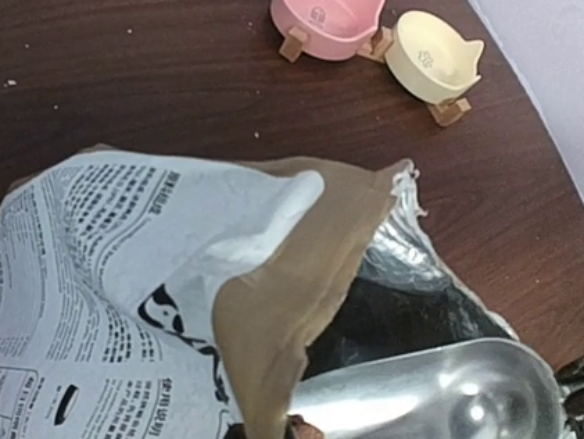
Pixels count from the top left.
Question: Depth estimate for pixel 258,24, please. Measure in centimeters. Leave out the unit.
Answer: 52.2

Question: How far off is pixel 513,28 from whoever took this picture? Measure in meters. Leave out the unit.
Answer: 0.748

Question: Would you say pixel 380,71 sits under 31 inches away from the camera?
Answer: yes

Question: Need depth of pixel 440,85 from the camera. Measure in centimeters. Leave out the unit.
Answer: 53.2

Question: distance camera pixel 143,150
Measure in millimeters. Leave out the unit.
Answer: 409

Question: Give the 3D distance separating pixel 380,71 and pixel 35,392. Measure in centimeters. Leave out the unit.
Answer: 52.6

